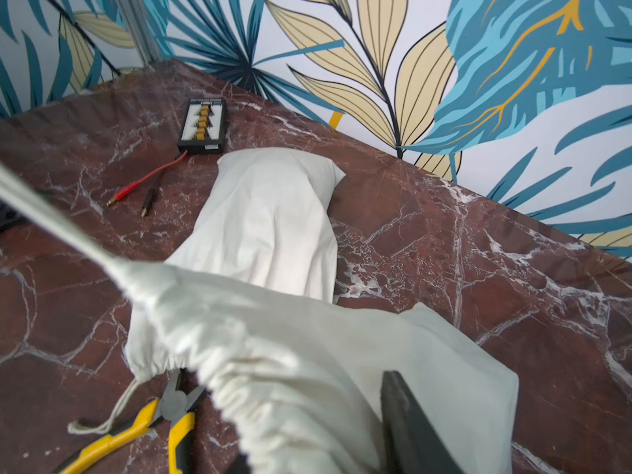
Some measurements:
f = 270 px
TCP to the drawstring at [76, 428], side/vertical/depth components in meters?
0.227 m to the left, 0.152 m down, 0.068 m forward.
